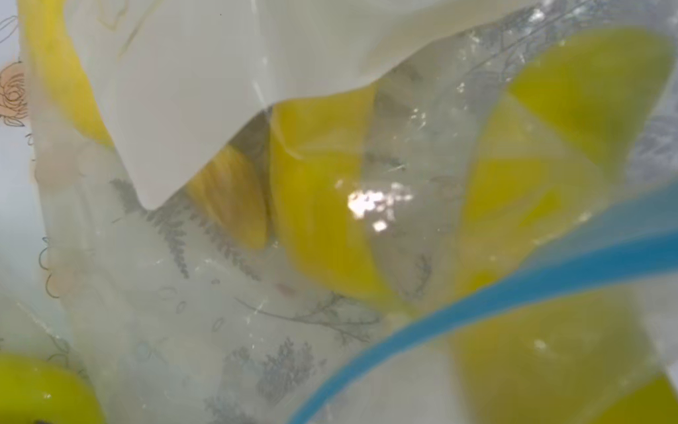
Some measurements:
| depth of pixel (48,324) | 15.4cm |
| lens-to-pixel (40,89) distance | 17.2cm |
| pixel (2,20) range from camera | 17.8cm |
| estimated depth of pixel (25,158) | 16.6cm |
| pixel (85,420) vs pixel (77,248) closest | pixel (85,420) |
| Distance (pixel (77,248), pixel (40,89)) | 7.0cm |
